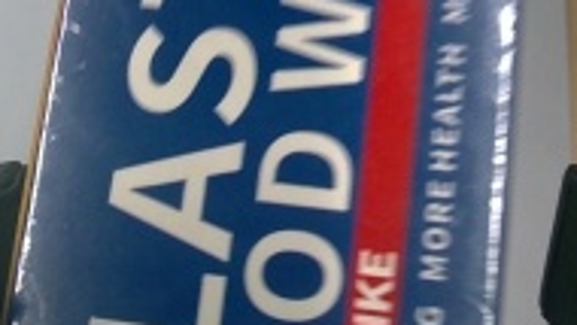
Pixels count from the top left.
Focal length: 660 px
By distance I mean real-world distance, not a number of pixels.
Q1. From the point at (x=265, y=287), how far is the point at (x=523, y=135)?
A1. 25 centimeters

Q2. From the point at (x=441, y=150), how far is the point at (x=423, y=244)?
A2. 1 centimeter

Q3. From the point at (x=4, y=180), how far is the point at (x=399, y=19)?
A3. 5 centimeters

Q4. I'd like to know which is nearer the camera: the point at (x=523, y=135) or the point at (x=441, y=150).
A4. The point at (x=441, y=150)

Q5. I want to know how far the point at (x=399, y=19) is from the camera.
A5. 7 centimeters

